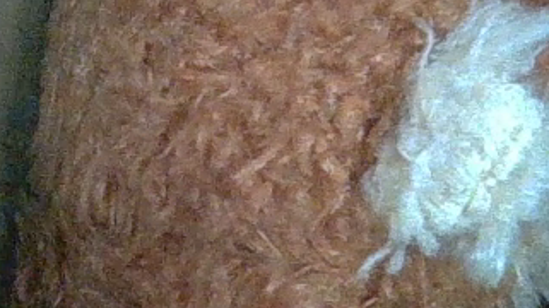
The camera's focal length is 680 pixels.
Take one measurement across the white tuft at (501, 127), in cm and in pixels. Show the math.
True span ≈ 3.6 cm
Opposite edges: (461, 260), (538, 10)
Apparent span = √((538 - 461)² + (260 - 10)²) = 262 px
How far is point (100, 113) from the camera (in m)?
0.087
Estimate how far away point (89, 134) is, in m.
0.088
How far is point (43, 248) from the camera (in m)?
0.093
